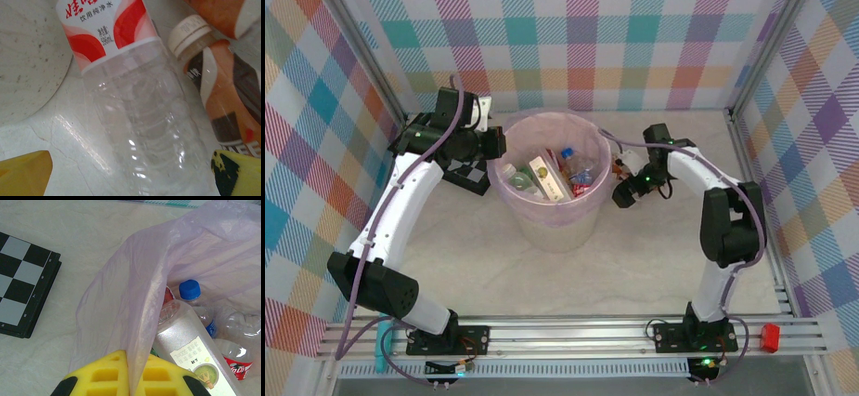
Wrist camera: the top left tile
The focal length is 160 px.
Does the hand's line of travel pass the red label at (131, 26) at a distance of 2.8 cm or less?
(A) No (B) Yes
A
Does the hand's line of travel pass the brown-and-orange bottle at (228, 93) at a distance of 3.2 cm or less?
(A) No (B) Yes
A
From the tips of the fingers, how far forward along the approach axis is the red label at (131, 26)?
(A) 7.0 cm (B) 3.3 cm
B
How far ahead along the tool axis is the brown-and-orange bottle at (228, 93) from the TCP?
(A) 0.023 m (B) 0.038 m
A
